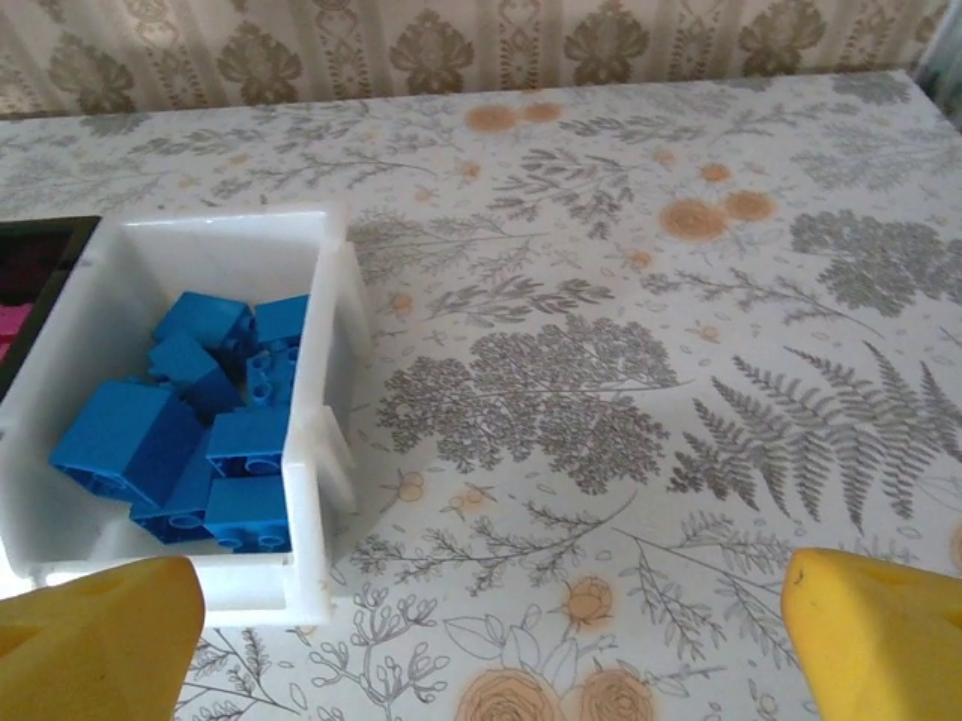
Would the hand remain short of the blue brick near 128,446 following a 8 cm forward move along its axis? (Y/N) Y
Give the horizontal offset in the image from the fingertips to the blue brick near 128,446. left: 13.5 cm
